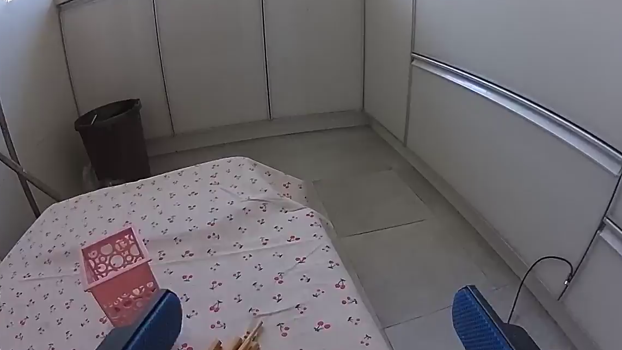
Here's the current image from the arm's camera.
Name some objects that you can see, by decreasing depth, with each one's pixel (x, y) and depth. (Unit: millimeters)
- dark brown trash can: [112, 135]; 926 mm
- pink plastic basket: [117, 272]; 272 mm

